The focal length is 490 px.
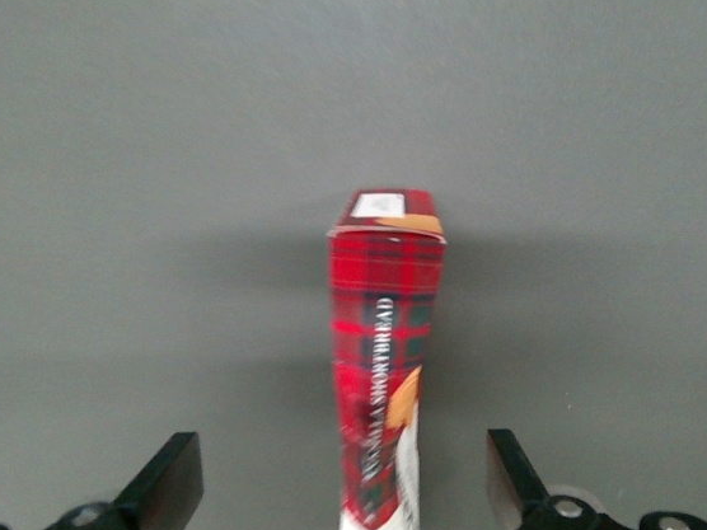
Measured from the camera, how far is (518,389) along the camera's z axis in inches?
11.91

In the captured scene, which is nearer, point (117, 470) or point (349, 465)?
point (349, 465)

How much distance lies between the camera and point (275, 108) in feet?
0.867

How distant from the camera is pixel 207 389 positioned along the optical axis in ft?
1.028

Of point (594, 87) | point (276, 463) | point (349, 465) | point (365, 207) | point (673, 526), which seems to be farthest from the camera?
point (276, 463)

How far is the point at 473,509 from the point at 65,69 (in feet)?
1.185

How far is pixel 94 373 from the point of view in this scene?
0.314 metres

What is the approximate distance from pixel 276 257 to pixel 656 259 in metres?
0.219

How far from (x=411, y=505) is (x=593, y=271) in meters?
0.164

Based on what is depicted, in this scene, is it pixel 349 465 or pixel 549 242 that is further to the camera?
pixel 549 242

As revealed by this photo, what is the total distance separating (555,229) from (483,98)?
0.271 feet

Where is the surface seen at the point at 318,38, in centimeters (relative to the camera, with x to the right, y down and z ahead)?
(-1.7, -11.5, 25.4)

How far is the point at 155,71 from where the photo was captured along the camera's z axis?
0.263 m

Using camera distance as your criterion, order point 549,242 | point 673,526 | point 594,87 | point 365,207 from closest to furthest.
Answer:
point 673,526 → point 365,207 → point 594,87 → point 549,242

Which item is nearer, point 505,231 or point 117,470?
point 505,231

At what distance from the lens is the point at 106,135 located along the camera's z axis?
273 millimetres

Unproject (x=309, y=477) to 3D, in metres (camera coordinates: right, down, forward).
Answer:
(-0.029, 0.143, 0.329)

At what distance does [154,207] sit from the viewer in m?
0.283

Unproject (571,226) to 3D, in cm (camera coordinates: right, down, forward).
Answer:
(12.3, -2.1, 27.2)

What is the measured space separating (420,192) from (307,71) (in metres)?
0.086

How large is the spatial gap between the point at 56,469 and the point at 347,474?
0.242m

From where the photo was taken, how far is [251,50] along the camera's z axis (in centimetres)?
25.7

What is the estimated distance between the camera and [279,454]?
325 mm
